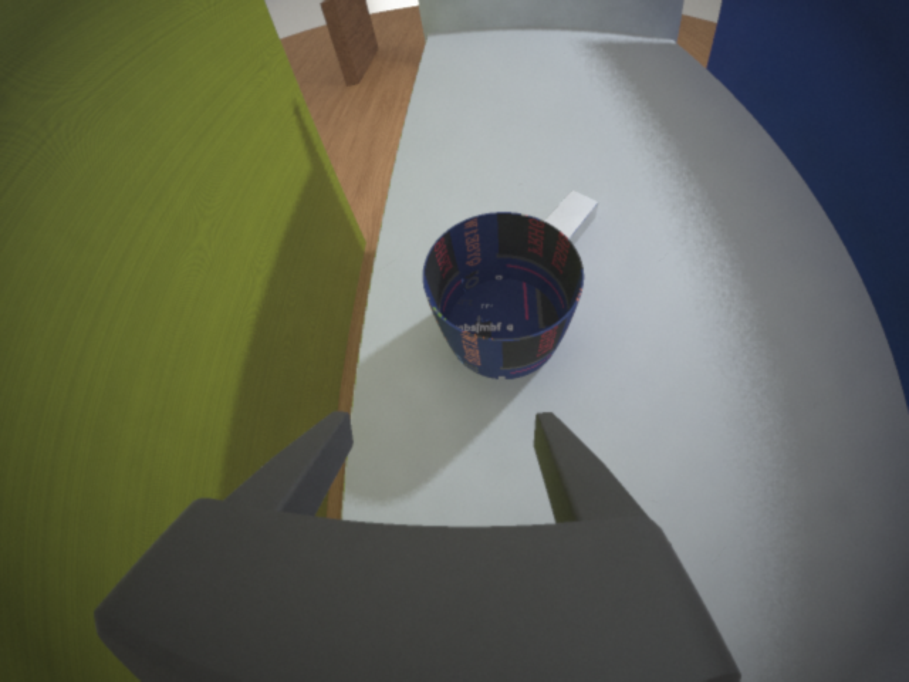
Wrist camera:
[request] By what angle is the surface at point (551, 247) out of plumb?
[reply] 3°
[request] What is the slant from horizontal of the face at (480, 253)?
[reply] 85°
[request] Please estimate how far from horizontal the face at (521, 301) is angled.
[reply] 0°
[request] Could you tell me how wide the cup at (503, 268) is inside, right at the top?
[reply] 9.4cm
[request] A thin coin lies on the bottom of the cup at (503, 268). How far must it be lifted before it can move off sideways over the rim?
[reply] 6.8cm
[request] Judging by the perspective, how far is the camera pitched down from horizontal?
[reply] 62°
